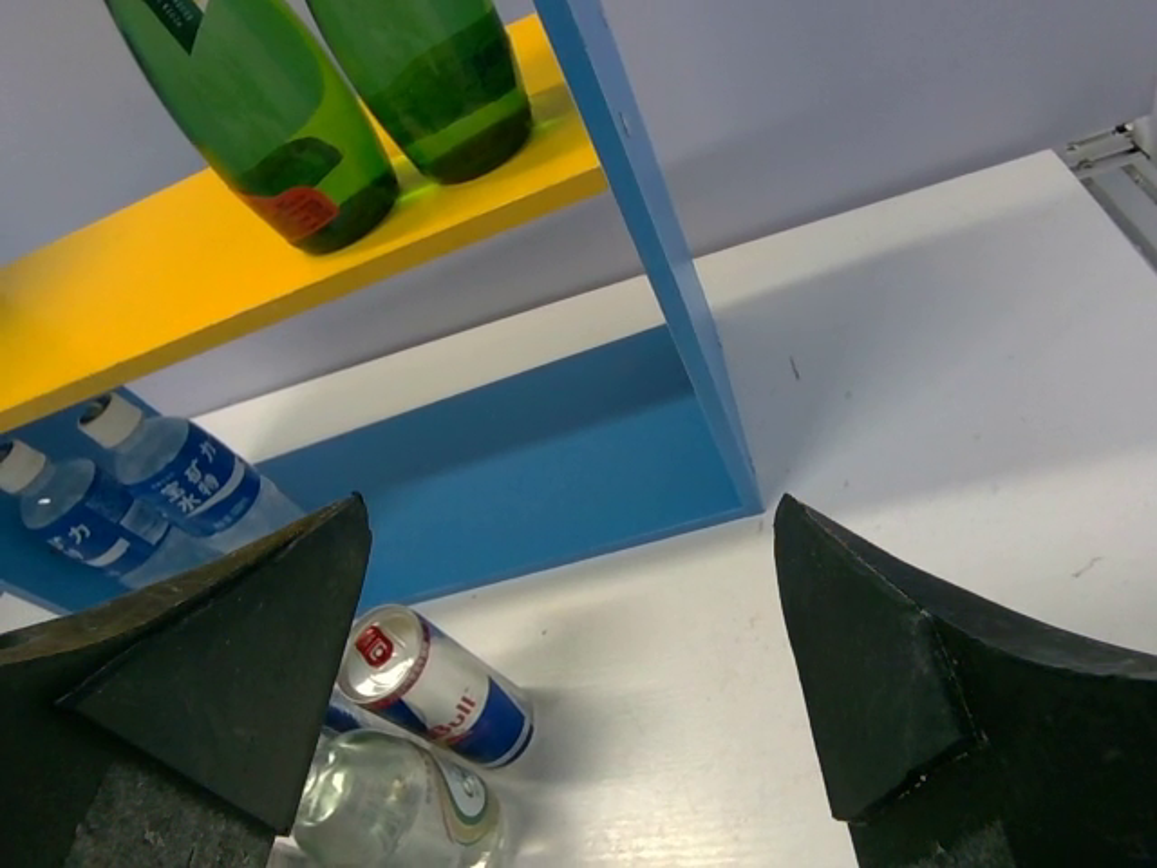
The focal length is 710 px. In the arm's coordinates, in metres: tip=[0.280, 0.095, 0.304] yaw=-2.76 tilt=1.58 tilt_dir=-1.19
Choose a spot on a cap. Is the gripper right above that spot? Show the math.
Cap: at (111, 416)
Going straight down, the gripper lands at: (817, 819)
Offset right in the picture ≈ -0.358 m
Offset up in the picture ≈ 0.208 m
Picture right, in the arm's axes = (cos(yaw), sin(yaw)) = (cos(-2.76), sin(-2.76)) = (-0.928, -0.372)
Picture up, in the arm's axes = (-sin(yaw), cos(yaw)) = (0.372, -0.928)
Move = offset right × picture right + offset up × picture up = -0.358 × (-0.928, -0.372) + 0.208 × (0.372, -0.928) = (0.410, -0.060) m
New position = tip + move = (0.280, 0.095) + (0.410, -0.060) = (0.690, 0.035) m
Length of the move = √(0.410² + (-0.060)²) = 0.414 m
Lined up (within 0.02 m)? 0.414 ≥ 0.02, so no
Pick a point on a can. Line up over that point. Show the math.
Can: at (404, 669)
Going straight down, the gripper lands at: (817, 819)
Offset right in the picture ≈ -0.166 m
Offset up in the picture ≈ 0.051 m
Picture right, in the arm's axes = (cos(yaw), sin(yaw)) = (cos(-2.76), sin(-2.76)) = (-0.928, -0.372)
Picture up, in the arm's axes = (-sin(yaw), cos(yaw)) = (0.372, -0.928)
Move = offset right × picture right + offset up × picture up = -0.166 × (-0.928, -0.372) + 0.051 × (0.372, -0.928) = (0.173, 0.014) m
New position = tip + move = (0.280, 0.095) + (0.173, 0.014) = (0.453, 0.109) m
Length of the move = √(0.173² + 0.014²) = 0.174 m
Lined up before the move (within 0.02 m)? 0.174 ≥ 0.02, so no
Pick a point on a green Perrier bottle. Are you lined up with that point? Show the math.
Green Perrier bottle: at (235, 67)
Going straight down, the gripper lands at: (817, 819)
Offset right in the picture ≈ -0.115 m
Offset up in the picture ≈ 0.189 m
Picture right, in the arm's axes = (cos(yaw), sin(yaw)) = (cos(-2.76), sin(-2.76)) = (-0.928, -0.372)
Picture up, in the arm's axes = (-sin(yaw), cos(yaw)) = (0.372, -0.928)
Move = offset right × picture right + offset up × picture up = -0.115 × (-0.928, -0.372) + 0.189 × (0.372, -0.928) = (0.177, -0.133) m
New position = tip + move = (0.280, 0.095) + (0.177, -0.133) = (0.457, -0.038) m
Length of the move = √(0.177² + (-0.133)²) = 0.221 m
Lined up (within 0.02 m)? 0.221 ≥ 0.02, so no
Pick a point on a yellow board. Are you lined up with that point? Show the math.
Yellow board: at (178, 272)
Going straight down, the gripper lands at: (817, 819)
Offset right in the picture ≈ -0.252 m
Offset up in the picture ≈ 0.232 m
Picture right, in the arm's axes = (cos(yaw), sin(yaw)) = (cos(-2.76), sin(-2.76)) = (-0.928, -0.372)
Picture up, in the arm's axes = (-sin(yaw), cos(yaw)) = (0.372, -0.928)
Move = offset right × picture right + offset up × picture up = -0.252 × (-0.928, -0.372) + 0.232 × (0.372, -0.928) = (0.320, -0.122) m
New position = tip + move = (0.280, 0.095) + (0.320, -0.122) = (0.600, -0.027) m
Length of the move = √(0.320² + (-0.122)²) = 0.342 m
Lined up (within 0.02 m)? 0.342 ≥ 0.02, so no
